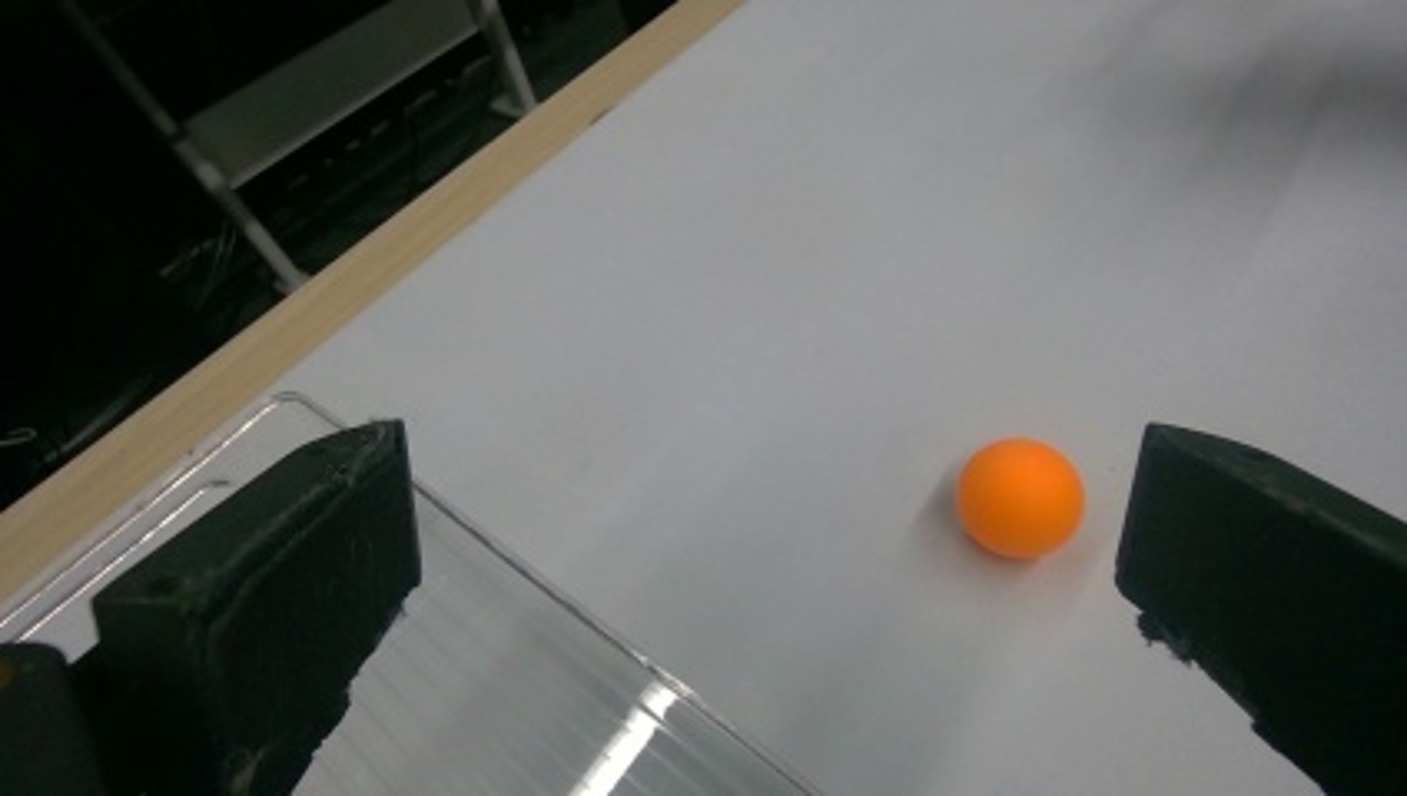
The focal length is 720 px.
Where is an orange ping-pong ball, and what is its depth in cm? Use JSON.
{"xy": [1017, 482], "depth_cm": 23.3}
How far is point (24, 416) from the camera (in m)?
1.200
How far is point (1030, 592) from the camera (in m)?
0.246
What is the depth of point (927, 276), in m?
0.348
